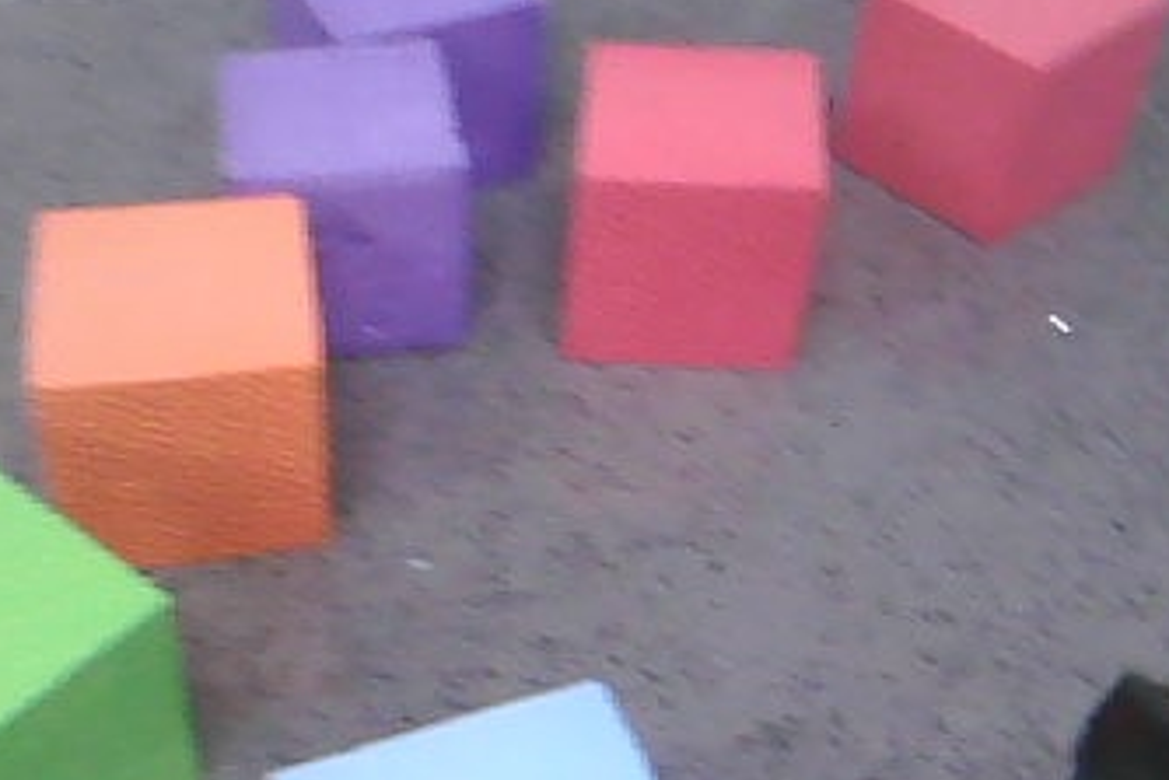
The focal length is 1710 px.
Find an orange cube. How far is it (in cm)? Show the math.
Position in the image: (176, 351)
Edges: (163, 203), (190, 562)
Span in pixels = sqrt((190 - 163)^2 + (562 - 203)^2) = 360 px
Real span: about 8.1 cm
Depth = focal length * real span / span in pixels = 1710 * 8.1 / 360 = 38.5 cm
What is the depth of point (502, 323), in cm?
45.8
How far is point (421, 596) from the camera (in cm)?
39.0
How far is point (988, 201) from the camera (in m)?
0.479
